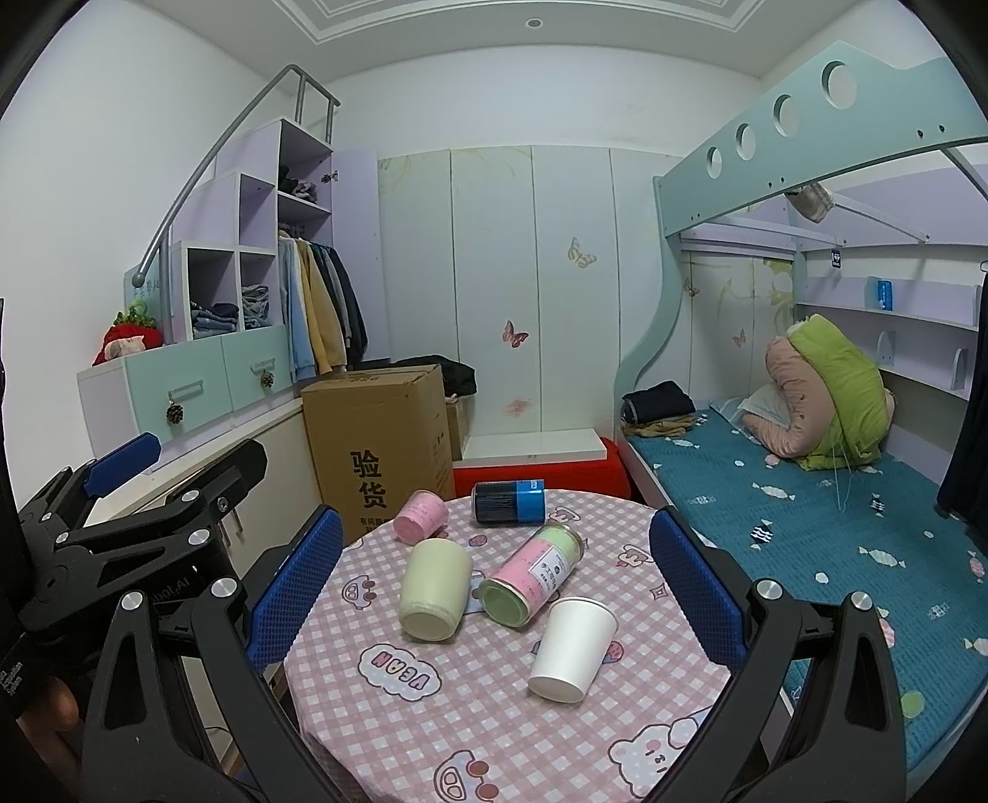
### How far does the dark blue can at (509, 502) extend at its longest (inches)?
4.4 inches

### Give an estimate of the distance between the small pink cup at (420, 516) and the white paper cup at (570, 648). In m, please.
0.316 meters

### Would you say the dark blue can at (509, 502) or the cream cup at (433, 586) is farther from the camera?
the dark blue can

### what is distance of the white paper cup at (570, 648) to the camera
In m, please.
0.273 meters

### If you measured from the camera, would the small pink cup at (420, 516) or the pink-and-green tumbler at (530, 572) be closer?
the pink-and-green tumbler

